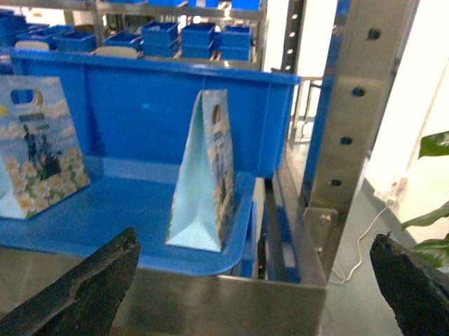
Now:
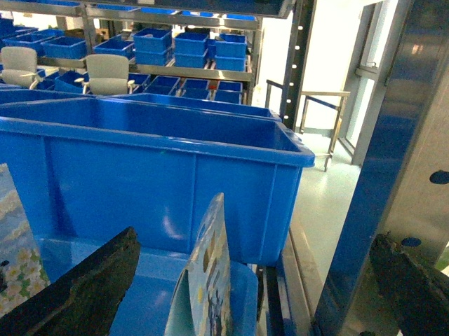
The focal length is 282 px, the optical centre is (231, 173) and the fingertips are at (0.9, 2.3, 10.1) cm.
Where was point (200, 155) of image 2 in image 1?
[208, 78]
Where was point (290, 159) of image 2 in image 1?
[281, 78]
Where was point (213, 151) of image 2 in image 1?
[219, 73]
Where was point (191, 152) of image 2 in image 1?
[201, 75]
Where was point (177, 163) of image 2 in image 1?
[190, 86]
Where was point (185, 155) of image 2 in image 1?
[196, 79]
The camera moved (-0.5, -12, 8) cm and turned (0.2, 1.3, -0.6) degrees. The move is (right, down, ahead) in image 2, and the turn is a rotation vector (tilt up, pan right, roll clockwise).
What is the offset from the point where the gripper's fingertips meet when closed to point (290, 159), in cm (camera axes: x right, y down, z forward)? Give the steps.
In image 1: (281, 78)
Lens distortion: small
Corrected for the turn = (281, 78) rotated by (-0.2, -1.3, 0.6) degrees = (275, 80)
Disparity in y = 80 - 159 = -79 px
Pixels from centre = 80 - 173 = -93 px
Depth = (focal length * move down - pixels from centre * move ahead) / disparity = (282 * (-12) - (-93) * 8) / (-79) = (-3384 - (-744)) / (-79) = -2640 / (-79) = 33.4 cm
Right of the camera = (x - centre x) * depth / focal length = (290 - 231) * 33.4 / 282 = 7.0 cm
Down from the camera = (y - centre y) * depth / focal length = (159 - 173) * 33.4 / 282 = -1.7 cm
From the fingertips = (right, down, depth) - fingertips = (7.0, -1.7, 33.4) - (0.9, 2.3, 10.1) = (6.1, -4.0, 23.3) cm
Between the fingers? no
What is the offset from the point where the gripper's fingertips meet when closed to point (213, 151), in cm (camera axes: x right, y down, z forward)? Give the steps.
In image 1: (219, 73)
Lens distortion: small
Corrected for the turn = (219, 73) rotated by (-0.2, -1.3, 0.6) degrees = (214, 74)
Disparity in y = 74 - 151 = -77 px
Pixels from centre = 74 - 173 = -99 px
Depth = (focal length * move down - pixels from centre * move ahead) / disparity = (282 * (-12) - (-99) * 8) / (-77) = (-3384 - (-792)) / (-77) = -2592 / (-77) = 33.7 cm
Right of the camera = (x - centre x) * depth / focal length = (213 - 231) * 33.7 / 282 = -2.2 cm
Down from the camera = (y - centre y) * depth / focal length = (151 - 173) * 33.7 / 282 = -2.6 cm
From the fingertips = (right, down, depth) - fingertips = (-2.2, -2.6, 33.7) - (0.9, 2.3, 10.1) = (-3.1, -4.9, 23.6) cm
Between the fingers? no
